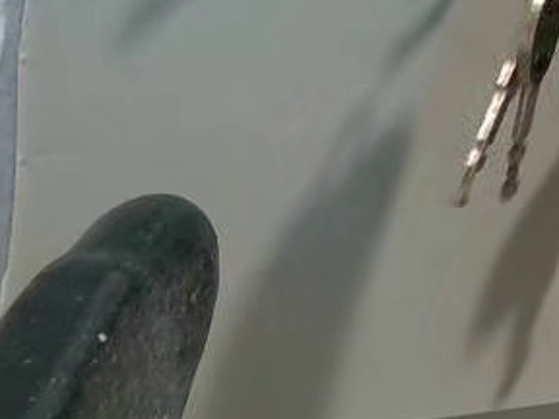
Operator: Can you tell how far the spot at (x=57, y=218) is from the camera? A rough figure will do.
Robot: Around 18 cm.
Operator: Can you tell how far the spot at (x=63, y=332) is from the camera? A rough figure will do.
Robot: Around 7 cm.
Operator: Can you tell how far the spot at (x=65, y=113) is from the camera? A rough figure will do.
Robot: Around 17 cm.
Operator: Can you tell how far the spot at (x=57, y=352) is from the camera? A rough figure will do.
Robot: Around 7 cm.
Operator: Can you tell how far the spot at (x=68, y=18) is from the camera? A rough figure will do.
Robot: Around 17 cm.
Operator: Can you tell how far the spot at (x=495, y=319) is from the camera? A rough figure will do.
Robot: Around 25 cm.
